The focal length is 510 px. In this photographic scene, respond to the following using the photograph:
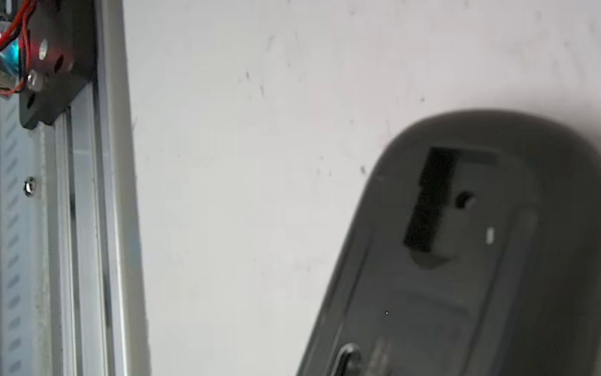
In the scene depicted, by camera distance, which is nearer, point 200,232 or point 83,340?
point 200,232

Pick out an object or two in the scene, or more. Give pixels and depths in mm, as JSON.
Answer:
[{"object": "metal rail", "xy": [104, 286], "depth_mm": 218}, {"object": "black mouse", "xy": [440, 325], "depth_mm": 80}]

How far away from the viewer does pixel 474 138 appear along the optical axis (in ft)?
0.288

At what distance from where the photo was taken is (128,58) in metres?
0.229

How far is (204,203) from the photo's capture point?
17.5 cm

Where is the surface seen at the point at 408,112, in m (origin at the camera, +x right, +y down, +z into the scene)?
(0.026, -0.016, 0.120)

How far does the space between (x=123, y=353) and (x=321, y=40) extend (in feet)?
0.438

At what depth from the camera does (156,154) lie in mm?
202

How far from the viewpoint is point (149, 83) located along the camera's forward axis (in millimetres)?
213

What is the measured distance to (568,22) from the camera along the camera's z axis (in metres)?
0.097

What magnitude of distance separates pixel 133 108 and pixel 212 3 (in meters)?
0.057

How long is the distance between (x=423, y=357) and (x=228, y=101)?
0.115 meters

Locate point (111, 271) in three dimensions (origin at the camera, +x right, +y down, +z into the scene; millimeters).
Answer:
(-76, 33, 216)

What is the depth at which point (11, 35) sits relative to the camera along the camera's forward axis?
288mm

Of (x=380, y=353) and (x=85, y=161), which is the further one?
(x=85, y=161)

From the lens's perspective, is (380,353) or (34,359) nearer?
(380,353)

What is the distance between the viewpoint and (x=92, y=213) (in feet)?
0.771

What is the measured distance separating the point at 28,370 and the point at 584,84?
0.272m
